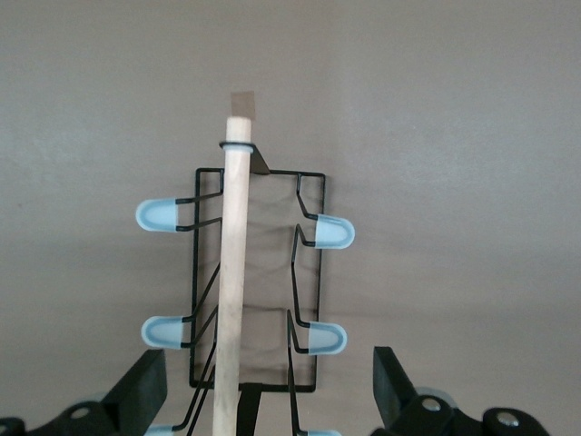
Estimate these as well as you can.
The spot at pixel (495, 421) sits 9.5 cm from the camera.
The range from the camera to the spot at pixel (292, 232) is 36.3 cm.
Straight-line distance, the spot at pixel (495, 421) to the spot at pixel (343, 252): 27.1 cm.
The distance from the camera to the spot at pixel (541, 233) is 36.4 cm.
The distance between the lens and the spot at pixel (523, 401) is 37.3 cm.
